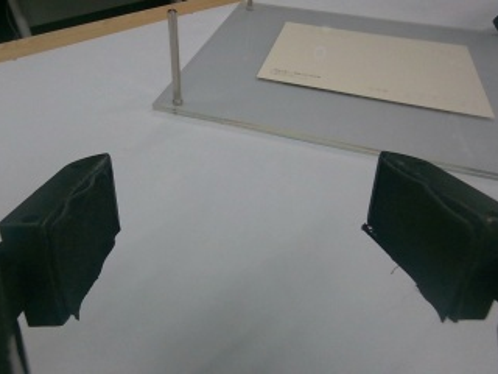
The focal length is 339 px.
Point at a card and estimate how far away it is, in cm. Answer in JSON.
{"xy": [377, 66], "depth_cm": 31.7}
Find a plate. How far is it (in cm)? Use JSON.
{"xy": [243, 86], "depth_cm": 28.6}
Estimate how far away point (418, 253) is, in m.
0.08
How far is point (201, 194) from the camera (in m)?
0.20
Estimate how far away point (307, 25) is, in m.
0.39
